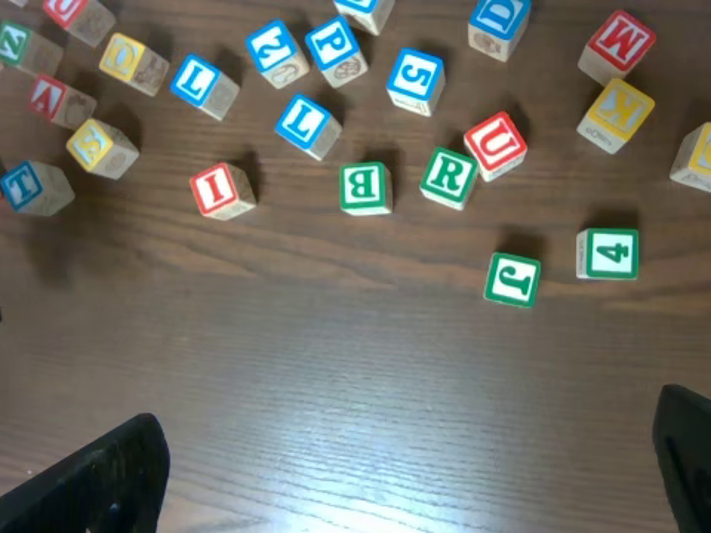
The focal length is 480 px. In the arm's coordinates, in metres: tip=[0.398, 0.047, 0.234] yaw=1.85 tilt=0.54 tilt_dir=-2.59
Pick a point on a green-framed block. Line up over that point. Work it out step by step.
Green-framed block: at (514, 271)
Going straight down, the gripper lands at: (450, 344)
Offset right in the image: about 0.042 m
Offset up in the image: about 0.048 m
Image right, in the arm's axes = (cos(yaw), sin(yaw)) = (cos(1.85), sin(1.85)) = (-0.276, 0.961)
Image up, in the arm's axes = (-sin(yaw), cos(yaw)) = (-0.961, -0.276)
Move = offset right * image right + offset up * image up = 0.042 * (-0.276, 0.961) + 0.048 * (-0.961, -0.276) = (-0.058, 0.027) m
Goal = tip + move = (0.398, 0.047) + (-0.058, 0.027) = (0.340, 0.074) m
Length of the move = sqrt((-0.058)^2 + 0.027^2) = 0.064 m
Lined up already (within 0.02 m)? 0.064 >= 0.02, so no
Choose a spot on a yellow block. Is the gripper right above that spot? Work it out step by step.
Yellow block: at (621, 110)
Going straight down, the gripper lands at: (450, 344)
Offset right in the image: about 0.106 m
Offset up in the image: about 0.146 m
Image right, in the arm's axes = (cos(yaw), sin(yaw)) = (cos(1.85), sin(1.85)) = (-0.276, 0.961)
Image up, in the arm's axes = (-sin(yaw), cos(yaw)) = (-0.961, -0.276)
Move = offset right * image right + offset up * image up = 0.106 * (-0.276, 0.961) + 0.146 * (-0.961, -0.276) = (-0.170, 0.062) m
Goal = tip + move = (0.398, 0.047) + (-0.170, 0.062) = (0.228, 0.109) m
Length of the move = sqrt((-0.170)^2 + 0.062^2) = 0.181 m
Lined up (within 0.02 m)? 0.181 >= 0.02, so no
